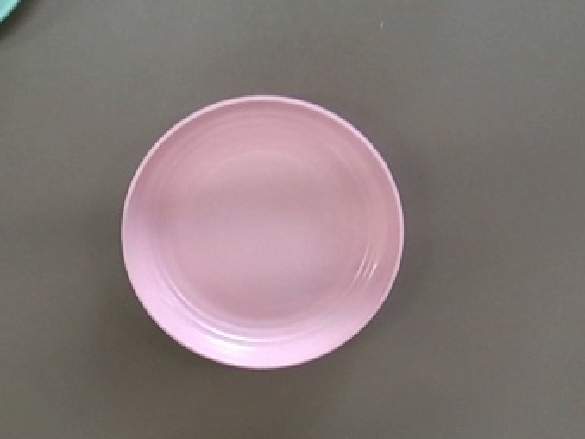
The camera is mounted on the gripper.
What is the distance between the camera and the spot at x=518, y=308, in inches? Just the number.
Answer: 20.5
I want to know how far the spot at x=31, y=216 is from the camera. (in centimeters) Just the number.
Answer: 47.9
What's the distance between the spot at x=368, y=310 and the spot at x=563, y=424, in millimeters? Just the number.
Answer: 202
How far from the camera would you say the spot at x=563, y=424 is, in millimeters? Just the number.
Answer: 547
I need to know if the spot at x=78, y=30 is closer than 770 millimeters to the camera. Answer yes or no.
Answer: yes
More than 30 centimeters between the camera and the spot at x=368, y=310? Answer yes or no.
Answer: yes
